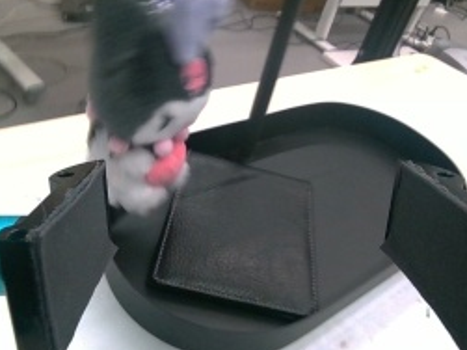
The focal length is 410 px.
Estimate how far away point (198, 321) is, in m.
0.220
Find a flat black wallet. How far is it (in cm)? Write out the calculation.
Position in the image: (242, 239)
Edge pixels: (169, 217), (309, 250)
Apparent size = sqrt((309 - 169)**2 + (250 - 217)**2) = 144 px
Actual size ~ 9.0 cm
Depth = focal length * actual size / apparent size = 410 * 9.0 / 144 = 25.6 cm
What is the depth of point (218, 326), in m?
0.220
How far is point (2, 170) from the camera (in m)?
0.279
